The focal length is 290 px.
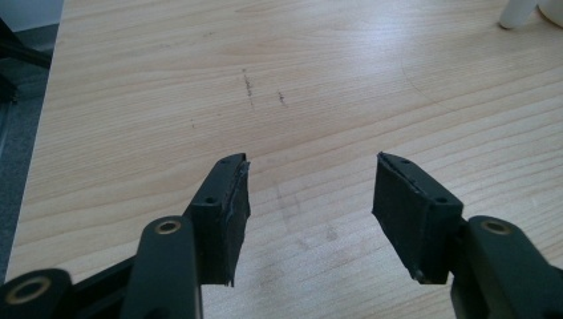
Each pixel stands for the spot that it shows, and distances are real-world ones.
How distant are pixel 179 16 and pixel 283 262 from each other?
23.8 centimetres

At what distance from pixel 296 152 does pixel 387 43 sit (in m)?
0.13

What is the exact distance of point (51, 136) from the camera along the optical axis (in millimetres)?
198

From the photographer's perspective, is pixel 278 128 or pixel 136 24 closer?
pixel 278 128

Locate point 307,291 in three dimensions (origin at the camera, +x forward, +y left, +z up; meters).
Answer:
(0.139, -0.012, -0.064)

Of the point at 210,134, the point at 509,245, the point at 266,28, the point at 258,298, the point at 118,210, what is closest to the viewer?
the point at 509,245

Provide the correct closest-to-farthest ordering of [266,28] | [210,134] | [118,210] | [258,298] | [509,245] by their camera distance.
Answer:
[509,245] < [258,298] < [118,210] < [210,134] < [266,28]

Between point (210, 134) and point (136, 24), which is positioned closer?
point (210, 134)

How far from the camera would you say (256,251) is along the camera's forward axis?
0.15 meters

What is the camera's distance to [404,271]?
14.1 centimetres

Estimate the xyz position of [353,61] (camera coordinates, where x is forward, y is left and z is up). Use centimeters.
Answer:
(22.1, -5.5, 7.5)

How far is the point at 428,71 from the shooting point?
21.2 centimetres

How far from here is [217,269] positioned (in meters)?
0.08

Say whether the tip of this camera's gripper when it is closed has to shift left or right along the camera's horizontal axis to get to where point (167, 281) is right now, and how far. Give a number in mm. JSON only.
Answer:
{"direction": "left", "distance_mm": 31}

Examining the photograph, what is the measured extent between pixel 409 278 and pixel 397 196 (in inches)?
2.89

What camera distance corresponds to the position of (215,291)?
141 millimetres

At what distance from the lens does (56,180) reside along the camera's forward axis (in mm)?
179

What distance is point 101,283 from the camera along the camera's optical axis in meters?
0.06

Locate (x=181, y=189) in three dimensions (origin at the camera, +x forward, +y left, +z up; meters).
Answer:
(0.171, 0.060, -0.018)

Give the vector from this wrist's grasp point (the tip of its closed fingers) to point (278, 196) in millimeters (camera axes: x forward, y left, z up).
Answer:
(52, 12, -13)

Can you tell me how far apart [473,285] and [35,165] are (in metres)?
0.24

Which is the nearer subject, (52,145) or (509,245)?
(509,245)

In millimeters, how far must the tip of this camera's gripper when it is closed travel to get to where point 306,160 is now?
64

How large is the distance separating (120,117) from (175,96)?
0.04m

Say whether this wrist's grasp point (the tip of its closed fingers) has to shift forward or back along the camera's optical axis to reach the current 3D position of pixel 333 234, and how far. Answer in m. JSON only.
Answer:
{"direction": "forward", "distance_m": 0.039}

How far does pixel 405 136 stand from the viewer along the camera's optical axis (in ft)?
0.60

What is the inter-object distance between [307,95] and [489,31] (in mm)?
163
